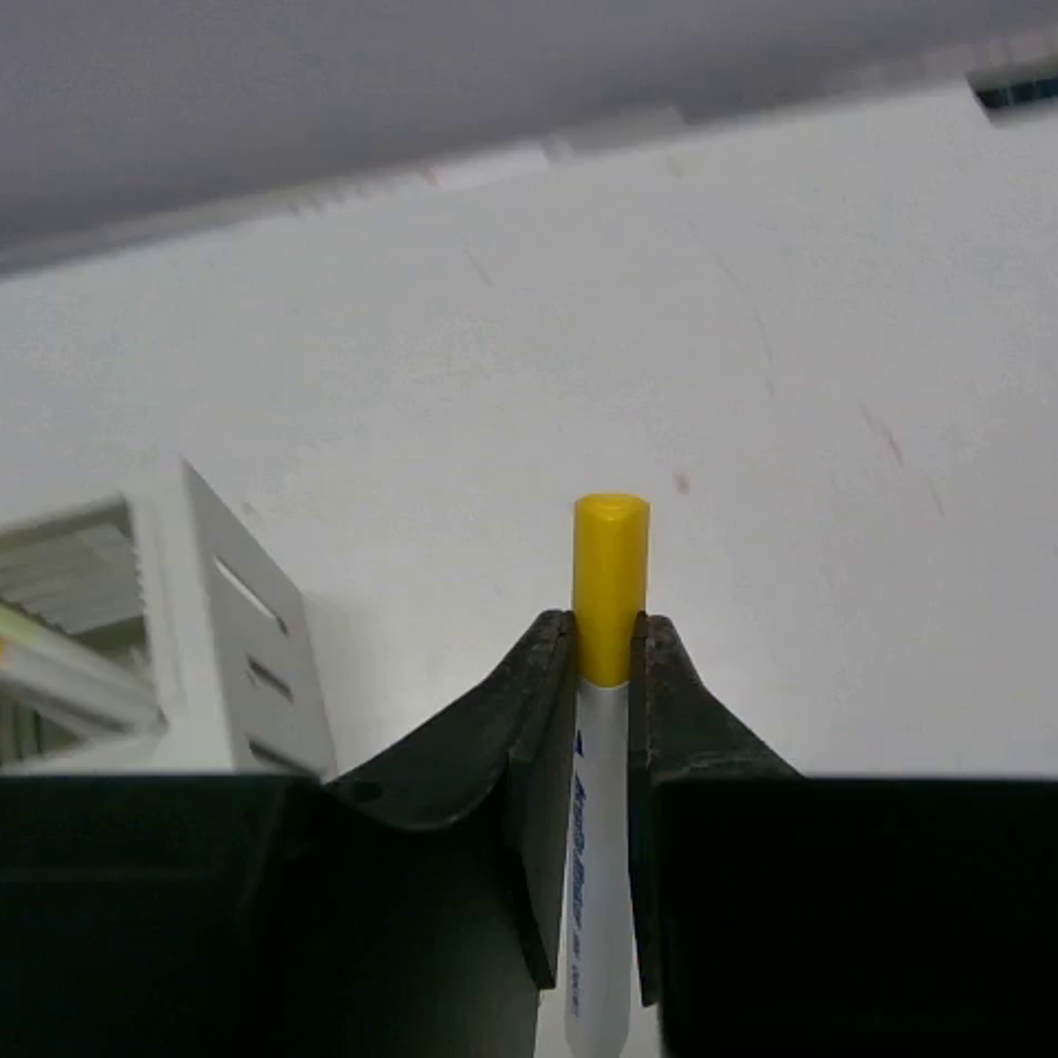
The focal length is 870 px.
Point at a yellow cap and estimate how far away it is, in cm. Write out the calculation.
Location: (607, 563)
Edge pixels: (611, 494), (611, 686)
Size in pixels = 686 − 494 = 192 px
Physical size ≈ 3.1 cm
Depth = focal length × physical size ÷ size in pixels = 870 × 3.1 ÷ 192 = 14.0 cm
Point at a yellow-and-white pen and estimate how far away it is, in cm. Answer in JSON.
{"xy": [27, 664], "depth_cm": 26.3}
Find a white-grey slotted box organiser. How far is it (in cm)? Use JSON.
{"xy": [225, 640], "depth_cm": 26.7}
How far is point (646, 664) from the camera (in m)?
0.115
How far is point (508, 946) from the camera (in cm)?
6.4
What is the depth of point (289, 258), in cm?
46.6
